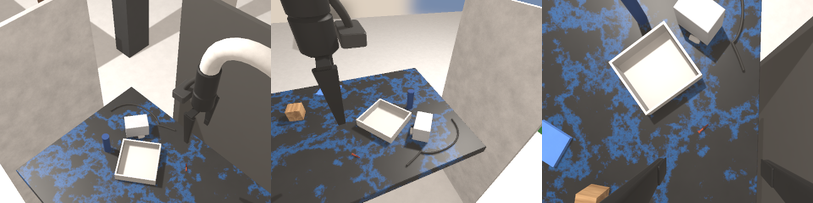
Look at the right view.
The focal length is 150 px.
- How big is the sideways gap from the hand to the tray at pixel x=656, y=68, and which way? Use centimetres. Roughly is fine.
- Maybe 11 cm left.
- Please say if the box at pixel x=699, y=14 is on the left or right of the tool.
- left
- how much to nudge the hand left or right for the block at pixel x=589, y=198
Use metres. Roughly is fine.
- Approximately 0.24 m left.
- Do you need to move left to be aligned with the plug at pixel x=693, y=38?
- Yes
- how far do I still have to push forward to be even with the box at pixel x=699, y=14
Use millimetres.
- 154 mm from the fingertips.
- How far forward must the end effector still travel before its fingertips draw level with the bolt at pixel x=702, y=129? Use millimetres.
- 200 mm forward.
